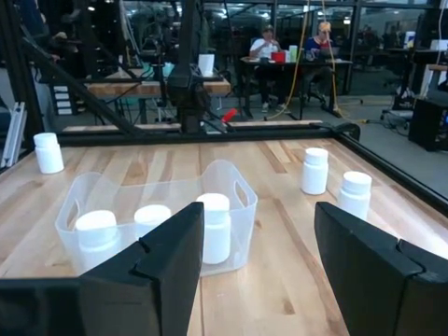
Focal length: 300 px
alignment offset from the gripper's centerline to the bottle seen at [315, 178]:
Right by 11.8 cm, down by 13.6 cm.
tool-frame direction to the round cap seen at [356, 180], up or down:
Down.
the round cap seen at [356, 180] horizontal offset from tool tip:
Right by 14.5 cm.
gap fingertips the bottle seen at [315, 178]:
40.7 cm.
